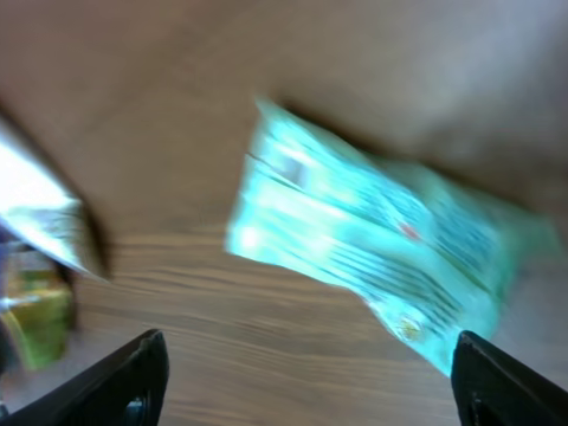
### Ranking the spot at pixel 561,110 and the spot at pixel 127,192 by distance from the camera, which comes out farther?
the spot at pixel 127,192

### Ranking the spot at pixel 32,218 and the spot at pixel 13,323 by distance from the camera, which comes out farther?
the spot at pixel 13,323

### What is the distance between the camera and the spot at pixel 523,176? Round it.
14 centimeters

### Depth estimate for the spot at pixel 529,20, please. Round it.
12 centimeters

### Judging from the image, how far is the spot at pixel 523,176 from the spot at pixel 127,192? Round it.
26 centimeters

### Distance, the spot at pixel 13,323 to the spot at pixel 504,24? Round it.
46 centimeters

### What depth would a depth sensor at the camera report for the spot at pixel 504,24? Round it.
12 centimeters

